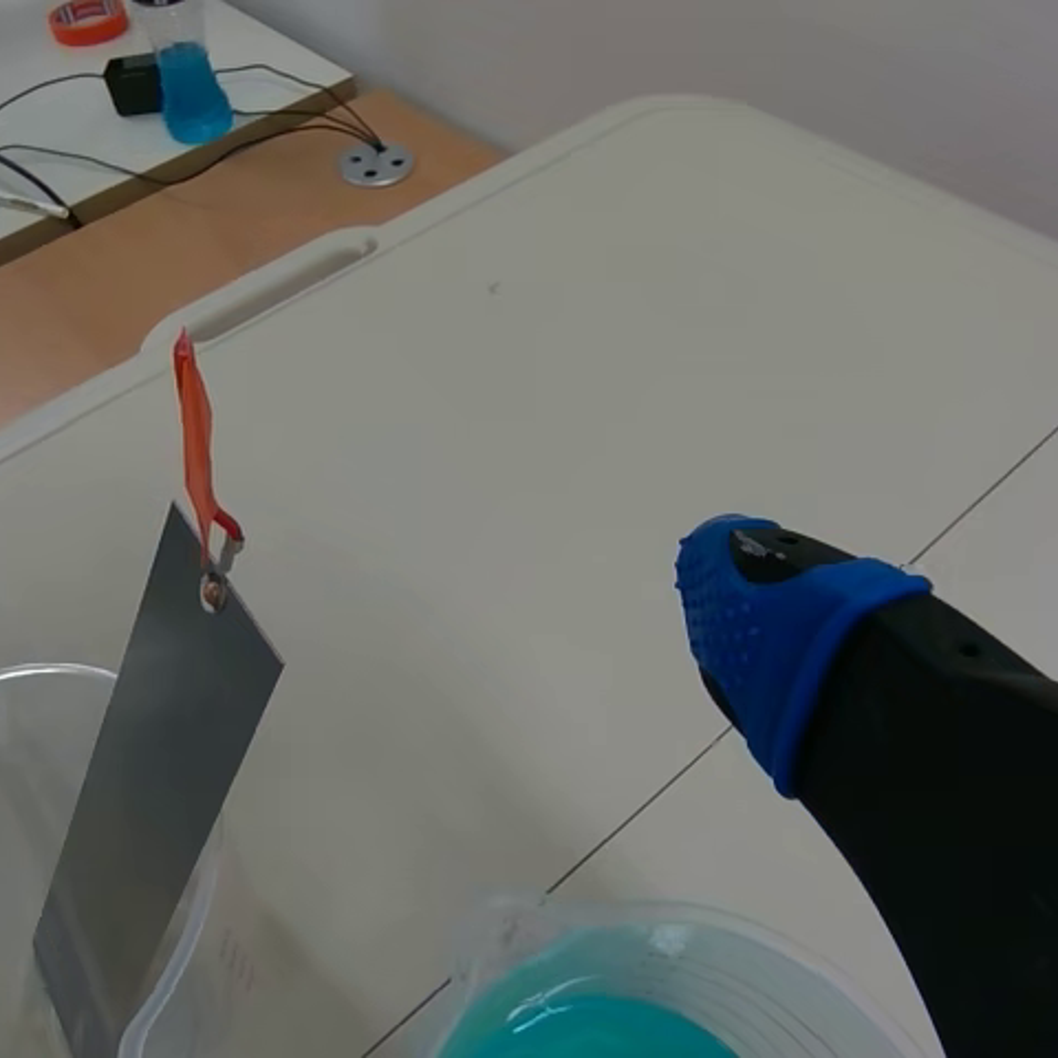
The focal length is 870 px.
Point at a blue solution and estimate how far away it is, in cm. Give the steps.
Position in the image: (197, 109)
Edges: (164, 104), (217, 81)
Size in the image = √((217 - 164)² + (104 - 81)²) = 58 px
Actual size ≈ 5.6 cm
Distance from the camera = focal length × actual size / size in the image = 870 × 5.6 / 58 = 84.0 cm
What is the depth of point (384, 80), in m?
0.899
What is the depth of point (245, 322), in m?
0.374
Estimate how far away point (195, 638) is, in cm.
15.1
